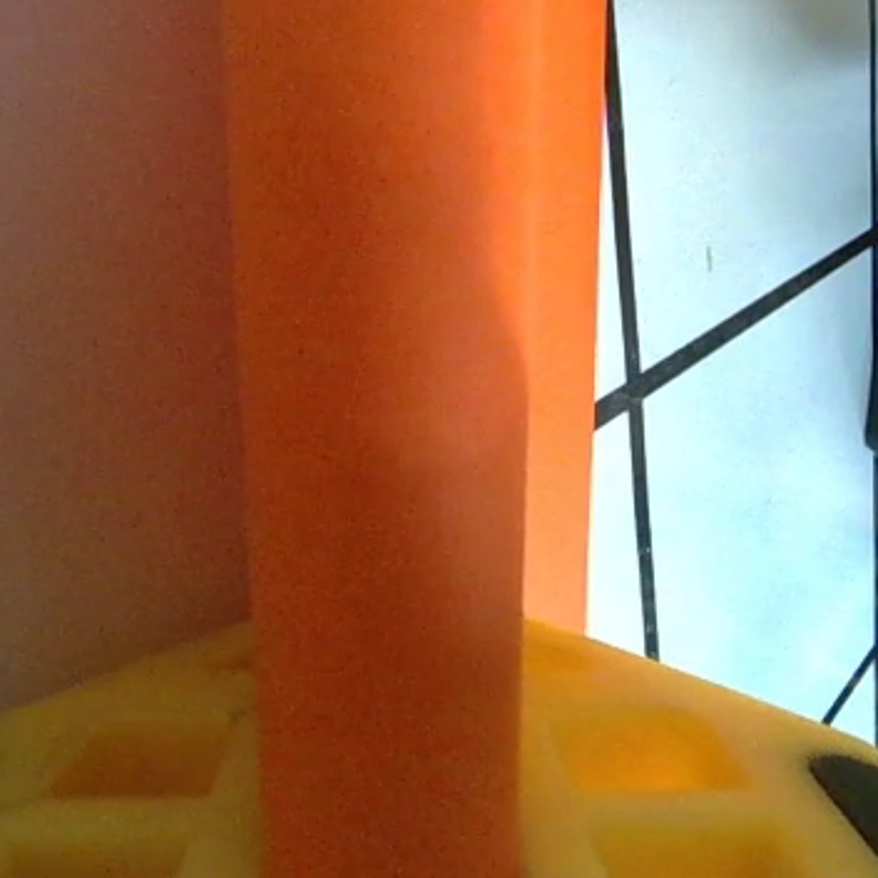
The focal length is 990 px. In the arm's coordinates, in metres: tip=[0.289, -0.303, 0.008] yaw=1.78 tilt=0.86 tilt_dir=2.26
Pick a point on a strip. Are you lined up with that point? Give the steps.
Strip: pixel (389, 264)
Going straight down, the gripper lands at: (324, 625)
Gap right in the image ≈ -0.032 m (as if seen from straight overhead; perspective puts the point's pixel right of the landing spot)
Gap up in the image ≈ 0.040 m
Image right, in the arm's axes = (cos(yaw), sin(yaw)) = (cos(1.78), sin(1.78)) = (-0.208, 0.978)
Image up, in the arm's axes = (-sin(yaw), cos(yaw)) = (-0.978, -0.208)
Move = gap right × image right + gap up × image up = -0.032 × (-0.208, 0.978) + 0.040 × (-0.978, -0.208) = (-0.032, -0.040) m
Target = tip + move = (0.289, -0.303) + (-0.032, -0.040) = (0.257, -0.343) m
Distance to move = √((-0.032)² + (-0.040)²) = 0.051 m
Lined up (within 0.02 m)? 0.051 ≥ 0.02, so no
